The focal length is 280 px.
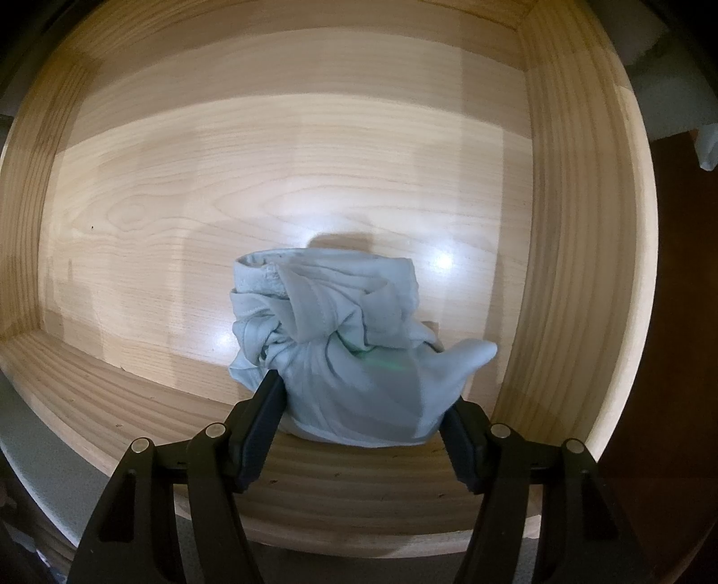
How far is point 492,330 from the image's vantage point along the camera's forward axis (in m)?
0.165

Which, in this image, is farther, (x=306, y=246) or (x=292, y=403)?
(x=306, y=246)

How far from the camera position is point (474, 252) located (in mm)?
153

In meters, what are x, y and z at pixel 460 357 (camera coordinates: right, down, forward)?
(0.036, 0.019, 0.098)

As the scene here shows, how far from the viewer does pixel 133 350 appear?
15.6cm

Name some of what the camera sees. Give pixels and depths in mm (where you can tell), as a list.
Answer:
- underwear (341,333): 111 mm
- drawer (134,404)

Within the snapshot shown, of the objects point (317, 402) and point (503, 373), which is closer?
point (317, 402)

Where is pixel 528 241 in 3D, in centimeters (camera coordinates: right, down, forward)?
(10.5, -4.2, 15.2)

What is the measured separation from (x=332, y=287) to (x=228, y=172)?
0.331ft

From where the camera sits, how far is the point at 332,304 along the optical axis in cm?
11.1

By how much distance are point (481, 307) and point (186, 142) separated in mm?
218

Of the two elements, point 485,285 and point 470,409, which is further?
point 485,285

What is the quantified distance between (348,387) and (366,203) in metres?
0.098

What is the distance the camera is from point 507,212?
0.148 meters

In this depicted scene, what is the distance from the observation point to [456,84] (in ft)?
0.416

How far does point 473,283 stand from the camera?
0.157 m

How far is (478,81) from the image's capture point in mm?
126

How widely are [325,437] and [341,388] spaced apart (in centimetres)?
2.6
